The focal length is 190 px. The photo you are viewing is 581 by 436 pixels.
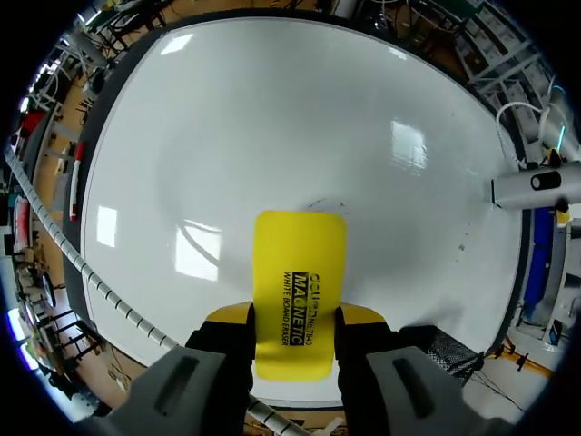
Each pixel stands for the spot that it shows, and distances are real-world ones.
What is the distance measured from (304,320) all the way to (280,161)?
13.8 cm

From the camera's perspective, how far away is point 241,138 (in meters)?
0.173

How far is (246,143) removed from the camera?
173 millimetres

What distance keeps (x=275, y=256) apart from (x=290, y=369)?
0.075 m

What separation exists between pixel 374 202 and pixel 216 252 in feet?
0.531

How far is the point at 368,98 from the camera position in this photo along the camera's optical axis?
0.182m

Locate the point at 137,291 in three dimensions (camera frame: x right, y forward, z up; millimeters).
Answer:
(-191, 161, -83)

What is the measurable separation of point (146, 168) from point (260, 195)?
0.144 meters

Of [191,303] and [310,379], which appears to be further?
[191,303]

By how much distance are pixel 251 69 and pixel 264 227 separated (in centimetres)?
20.8

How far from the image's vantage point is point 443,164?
18.7 centimetres

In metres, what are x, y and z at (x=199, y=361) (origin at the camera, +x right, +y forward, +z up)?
(-0.035, 0.050, -0.051)

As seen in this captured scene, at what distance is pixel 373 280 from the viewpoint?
0.178 meters

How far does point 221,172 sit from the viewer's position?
17.1cm

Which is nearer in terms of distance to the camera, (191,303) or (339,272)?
(339,272)

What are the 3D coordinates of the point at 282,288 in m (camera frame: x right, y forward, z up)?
(-0.007, 0.096, -0.035)

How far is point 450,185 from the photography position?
0.616 ft

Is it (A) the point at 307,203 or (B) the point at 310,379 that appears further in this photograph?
(A) the point at 307,203

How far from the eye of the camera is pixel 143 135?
0.541ft

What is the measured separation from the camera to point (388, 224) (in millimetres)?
180

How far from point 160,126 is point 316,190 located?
0.663 ft
